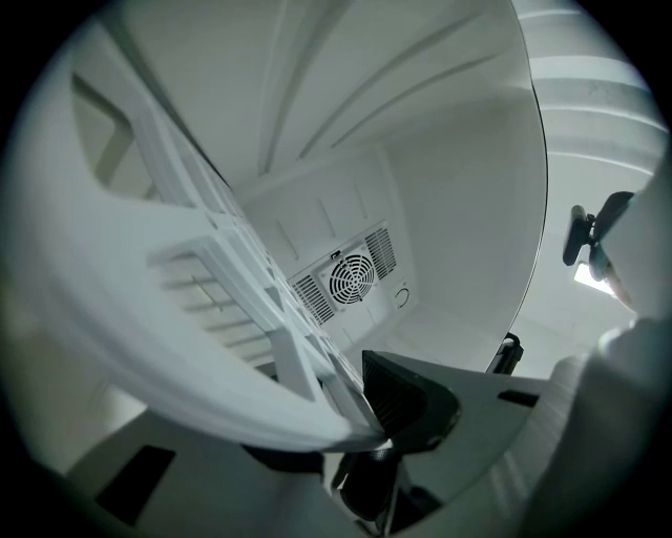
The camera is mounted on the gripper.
Q: Locate the round fan grille and estimate the distance from the camera (cm).
A: (352, 278), 24.7 centimetres
